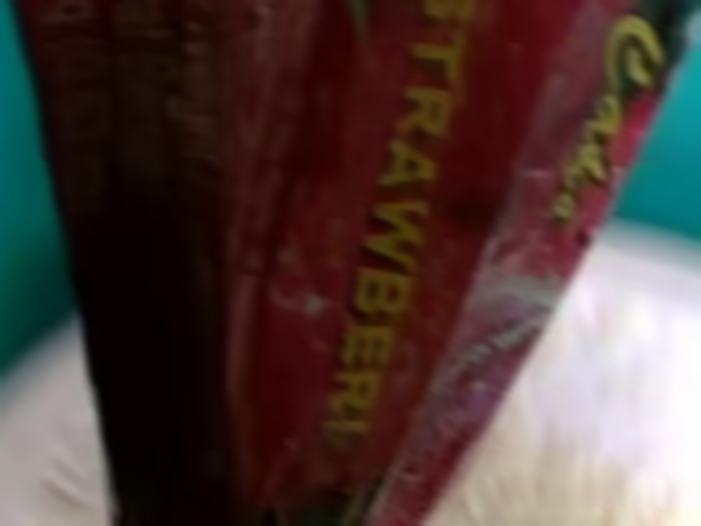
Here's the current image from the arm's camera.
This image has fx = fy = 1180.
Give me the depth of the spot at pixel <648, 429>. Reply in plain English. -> Along the camera's viewing axis, the spot at pixel <648, 429> is 175 mm out.
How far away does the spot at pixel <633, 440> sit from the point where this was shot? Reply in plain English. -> From where the picture was taken, the spot at pixel <633, 440> is about 176 mm away.
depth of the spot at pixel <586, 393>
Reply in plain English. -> The spot at pixel <586, 393> lies at roughly 175 mm from the camera.
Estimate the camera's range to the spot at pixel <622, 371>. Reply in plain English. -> From the lens, the spot at pixel <622, 371> is about 173 mm away.
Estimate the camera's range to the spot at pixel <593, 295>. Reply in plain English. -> The estimated depth of the spot at pixel <593, 295> from the camera is 170 mm.
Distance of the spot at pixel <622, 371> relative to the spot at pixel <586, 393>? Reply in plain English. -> The straight-line distance between the spot at pixel <586, 393> and the spot at pixel <622, 371> is 6 mm.
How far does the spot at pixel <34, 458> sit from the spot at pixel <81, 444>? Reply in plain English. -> A straight line from the spot at pixel <81, 444> to the spot at pixel <34, 458> would be 8 mm long.
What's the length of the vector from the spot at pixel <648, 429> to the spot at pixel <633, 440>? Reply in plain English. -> The actual distance between the spot at pixel <648, 429> and the spot at pixel <633, 440> is close to 3 mm.
